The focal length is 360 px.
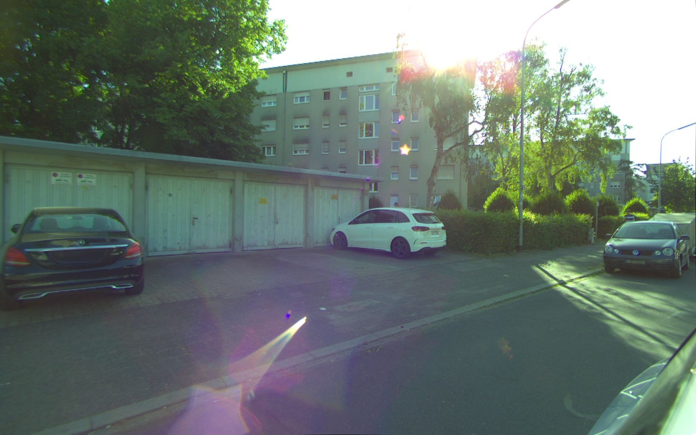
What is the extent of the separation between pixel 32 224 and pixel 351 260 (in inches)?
278

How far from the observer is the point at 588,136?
31.6 m

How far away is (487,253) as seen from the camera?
1228 cm

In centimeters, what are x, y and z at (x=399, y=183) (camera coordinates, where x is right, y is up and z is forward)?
(543, 276, 3491)

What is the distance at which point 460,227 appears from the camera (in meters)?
12.9

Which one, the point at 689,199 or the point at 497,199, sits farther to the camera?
the point at 689,199

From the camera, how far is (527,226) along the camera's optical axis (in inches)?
545

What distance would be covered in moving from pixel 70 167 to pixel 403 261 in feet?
29.3

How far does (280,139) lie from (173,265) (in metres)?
31.5

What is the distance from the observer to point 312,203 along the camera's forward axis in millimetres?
13503

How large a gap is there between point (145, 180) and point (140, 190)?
36 cm

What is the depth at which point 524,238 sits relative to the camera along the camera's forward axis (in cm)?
1385

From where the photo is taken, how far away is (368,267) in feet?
29.7

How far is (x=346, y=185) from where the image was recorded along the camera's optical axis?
48.0ft

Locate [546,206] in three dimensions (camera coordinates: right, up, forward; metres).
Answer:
(10.80, 0.35, 19.14)

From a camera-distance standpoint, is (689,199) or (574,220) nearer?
(574,220)

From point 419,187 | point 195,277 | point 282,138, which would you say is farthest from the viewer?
point 282,138

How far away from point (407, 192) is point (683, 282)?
2672cm

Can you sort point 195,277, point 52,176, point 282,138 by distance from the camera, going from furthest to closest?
point 282,138, point 52,176, point 195,277

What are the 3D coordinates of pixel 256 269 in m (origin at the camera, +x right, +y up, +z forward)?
(-2.12, -1.32, 8.75)

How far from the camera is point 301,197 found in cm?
1339

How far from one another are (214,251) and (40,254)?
6567 millimetres

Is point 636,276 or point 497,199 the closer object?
point 636,276
